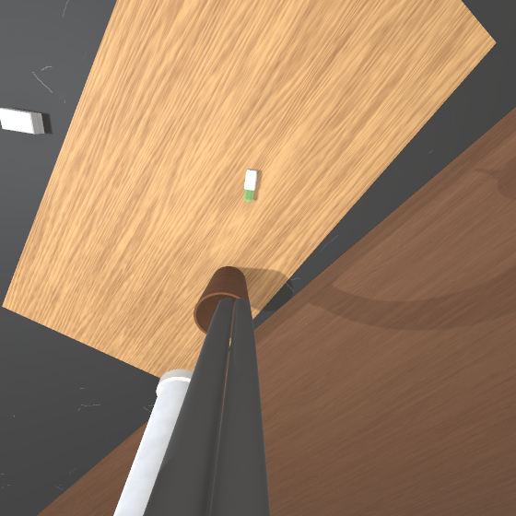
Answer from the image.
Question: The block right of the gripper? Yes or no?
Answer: no

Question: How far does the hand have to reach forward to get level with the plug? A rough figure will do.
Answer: 259 mm

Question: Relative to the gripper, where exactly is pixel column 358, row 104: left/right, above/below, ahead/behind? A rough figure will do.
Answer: right 128 mm, up 84 mm, forward 270 mm

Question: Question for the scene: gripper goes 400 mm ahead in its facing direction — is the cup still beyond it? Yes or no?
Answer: no

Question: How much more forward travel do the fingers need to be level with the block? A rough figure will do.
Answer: 255 mm

